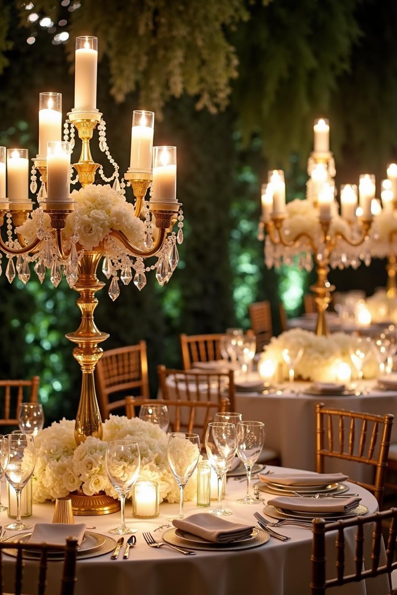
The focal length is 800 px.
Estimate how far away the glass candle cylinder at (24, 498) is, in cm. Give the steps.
Opposite edges: (29, 479), (30, 517)
True span ≈ 11.0 cm
Span in pixels = √((30 − 29)² + (517 − 479)²) = 38 px
Distance from the camera = focal length × true span / span in pixels = 800 × 11.0 / 38 = 231.6 cm
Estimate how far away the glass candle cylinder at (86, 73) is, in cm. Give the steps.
Opposite edges: (86, 35), (85, 111)
True span ≈ 23.0 cm
Span in pixels = √((86 − 85)² + (111 − 35)²) = 76 px
Distance from the camera = focal length × true span / span in pixels = 800 × 23.0 / 76 = 242.1 cm
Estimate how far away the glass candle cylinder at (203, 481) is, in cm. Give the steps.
Opposite edges: (203, 460), (203, 507)
True span ≈ 14.3 cm
Span in pixels = 507 − 460 = 47 px
Distance from the camera = focal length × true span / span in pixels = 800 × 14.3 / 47 = 243.4 cm
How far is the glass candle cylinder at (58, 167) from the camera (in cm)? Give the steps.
Opposite edges: (58, 141), (58, 201)
True span ≈ 16.5 cm
Span in pixels = 201 − 141 = 60 px
Distance from the camera = focal length × true span / span in pixels = 800 × 16.5 / 60 = 220.0 cm
